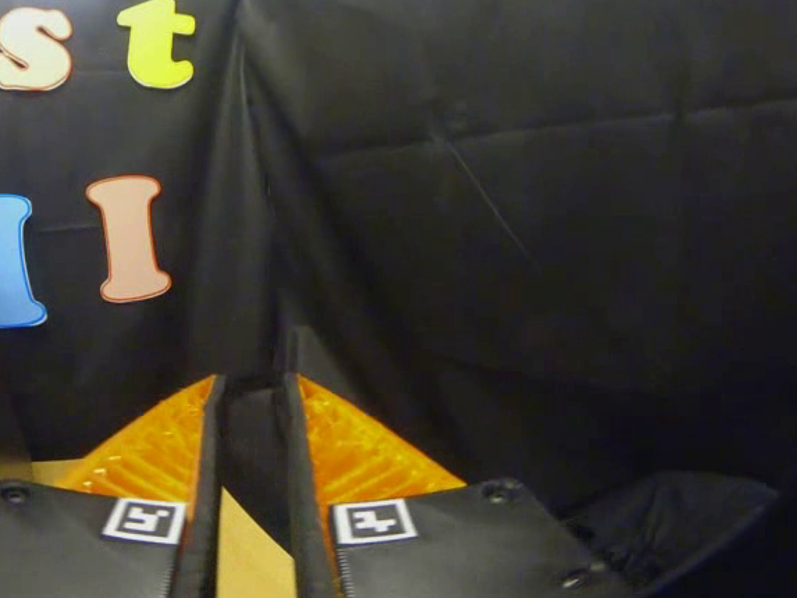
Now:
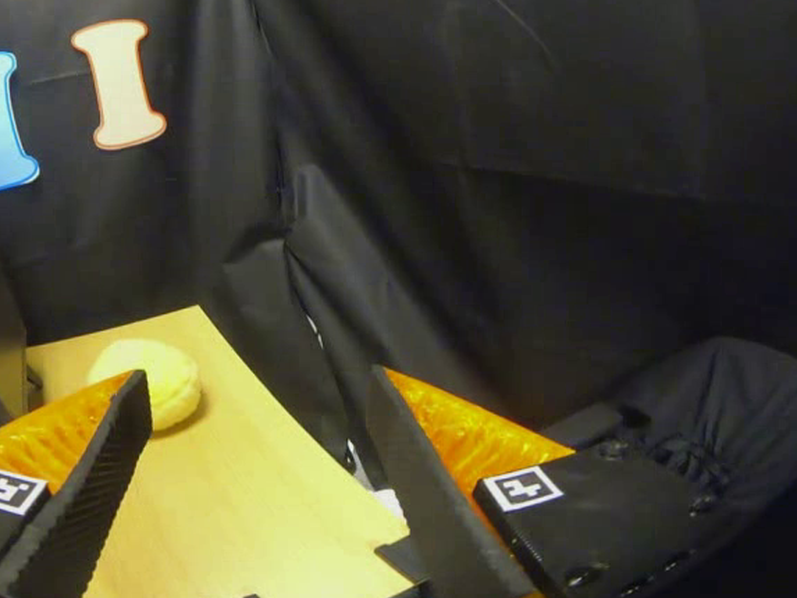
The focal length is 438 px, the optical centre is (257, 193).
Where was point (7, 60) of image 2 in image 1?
[23, 205]
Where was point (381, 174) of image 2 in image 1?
[372, 348]
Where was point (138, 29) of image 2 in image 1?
[151, 187]
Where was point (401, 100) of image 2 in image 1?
[399, 292]
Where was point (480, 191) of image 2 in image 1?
[461, 377]
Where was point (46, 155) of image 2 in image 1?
[54, 301]
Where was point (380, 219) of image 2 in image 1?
[366, 382]
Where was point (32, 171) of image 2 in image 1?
[40, 316]
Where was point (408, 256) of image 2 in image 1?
[389, 416]
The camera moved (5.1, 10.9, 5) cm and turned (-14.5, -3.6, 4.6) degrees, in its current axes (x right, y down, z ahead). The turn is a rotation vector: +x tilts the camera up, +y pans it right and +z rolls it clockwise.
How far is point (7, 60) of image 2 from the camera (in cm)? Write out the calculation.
In image 1: (23, 205)
Lens distortion: too large to triangulate
Depth by eye ≈ 50.6 cm
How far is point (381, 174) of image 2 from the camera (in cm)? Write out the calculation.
In image 1: (372, 348)
Lens distortion: too large to triangulate
Depth by eye ≈ 53.9 cm
